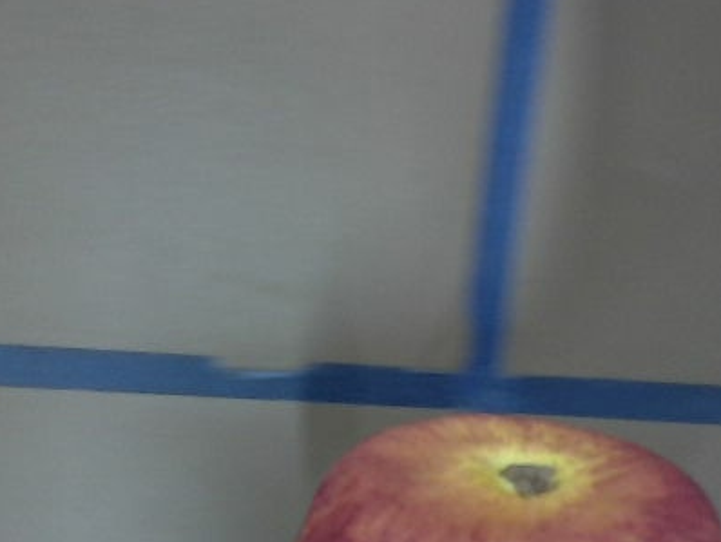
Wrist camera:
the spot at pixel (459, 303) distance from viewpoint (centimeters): 19.8
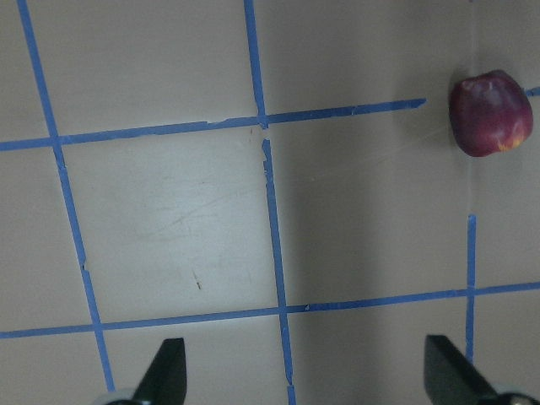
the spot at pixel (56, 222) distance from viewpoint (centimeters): 47.0
